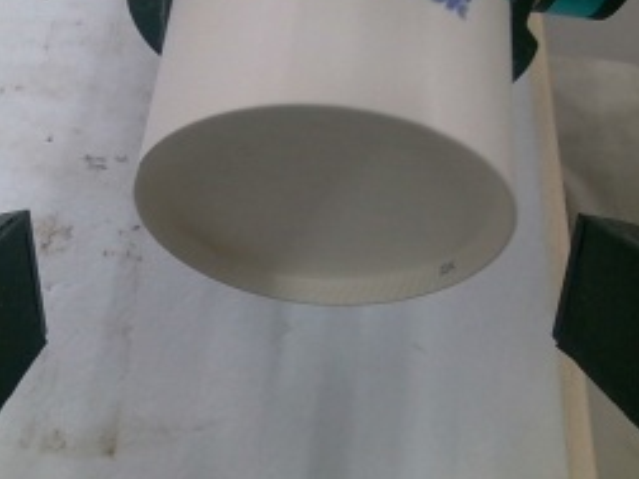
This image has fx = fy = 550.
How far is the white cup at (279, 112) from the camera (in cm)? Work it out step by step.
Actual size ≈ 4.7 cm
Opposite edges: (150, 112), (508, 112)
Apparent size = 508 − 150 = 358 px
Depth = focal length × actual size ÷ apparent size = 550 × 4.7 ÷ 358 = 7.2 cm
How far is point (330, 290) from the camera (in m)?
0.097
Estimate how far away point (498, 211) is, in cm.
7.3
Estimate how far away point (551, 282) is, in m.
0.187
